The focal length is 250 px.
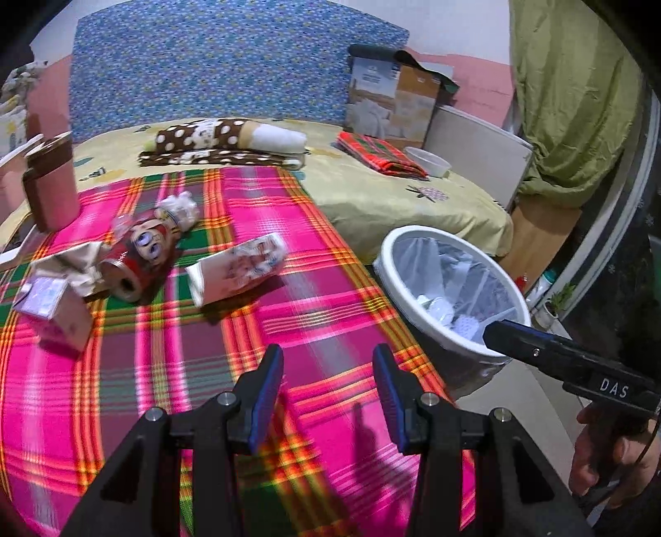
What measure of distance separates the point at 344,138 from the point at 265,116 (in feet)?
1.859

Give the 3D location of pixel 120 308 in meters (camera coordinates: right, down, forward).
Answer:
(-0.183, 0.021, 0.170)

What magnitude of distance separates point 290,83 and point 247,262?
1.375 m

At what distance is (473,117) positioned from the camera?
89.7 cm

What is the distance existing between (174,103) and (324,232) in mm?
1277

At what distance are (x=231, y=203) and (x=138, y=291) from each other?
190 mm

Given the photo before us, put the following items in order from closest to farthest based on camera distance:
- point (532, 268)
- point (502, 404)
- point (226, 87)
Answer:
point (502, 404), point (532, 268), point (226, 87)

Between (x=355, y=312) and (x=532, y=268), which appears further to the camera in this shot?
(x=532, y=268)

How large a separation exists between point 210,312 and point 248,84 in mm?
1346

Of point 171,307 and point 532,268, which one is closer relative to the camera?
point 171,307

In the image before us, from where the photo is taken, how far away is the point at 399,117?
1004 mm

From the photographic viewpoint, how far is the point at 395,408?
0.078m

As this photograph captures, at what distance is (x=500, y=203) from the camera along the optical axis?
91.9 centimetres

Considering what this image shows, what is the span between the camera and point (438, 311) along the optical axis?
1.236 feet

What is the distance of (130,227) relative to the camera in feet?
0.582

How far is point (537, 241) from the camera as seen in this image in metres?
0.822

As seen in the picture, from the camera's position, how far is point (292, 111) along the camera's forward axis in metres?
1.175

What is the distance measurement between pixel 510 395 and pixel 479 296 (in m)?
0.734

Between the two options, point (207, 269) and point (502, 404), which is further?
point (502, 404)

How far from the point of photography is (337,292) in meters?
0.242

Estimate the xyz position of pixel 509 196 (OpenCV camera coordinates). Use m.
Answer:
(0.802, -0.391, 0.864)

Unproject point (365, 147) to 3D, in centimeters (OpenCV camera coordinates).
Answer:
(14.8, -53.4, 88.0)

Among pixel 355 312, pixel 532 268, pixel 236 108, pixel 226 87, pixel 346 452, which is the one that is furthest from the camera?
pixel 236 108
